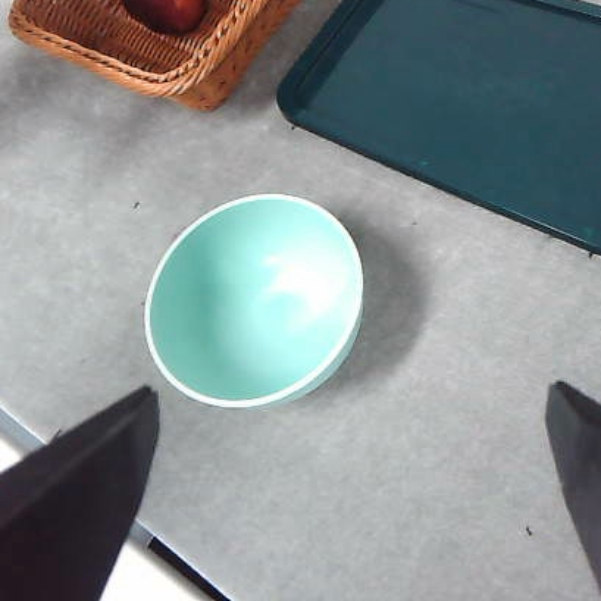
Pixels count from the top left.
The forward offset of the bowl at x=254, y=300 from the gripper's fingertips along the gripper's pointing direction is 26.3cm.
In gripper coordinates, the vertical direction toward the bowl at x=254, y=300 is down.
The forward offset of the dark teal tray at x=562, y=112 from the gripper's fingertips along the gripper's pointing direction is 31.4cm.
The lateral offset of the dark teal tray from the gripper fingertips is 13.1cm right.
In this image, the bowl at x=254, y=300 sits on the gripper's left.
